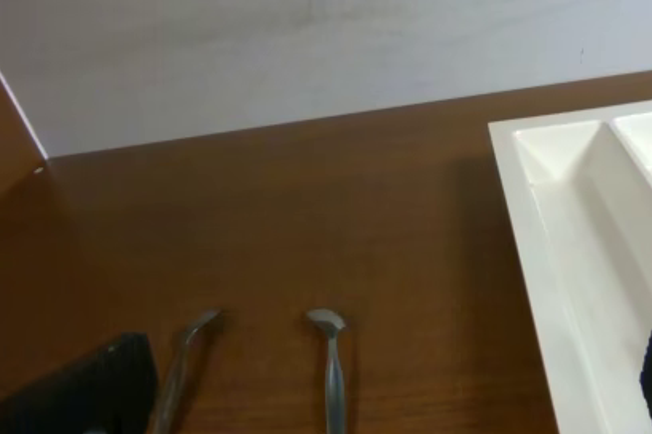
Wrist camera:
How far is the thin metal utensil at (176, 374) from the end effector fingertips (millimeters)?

276 mm

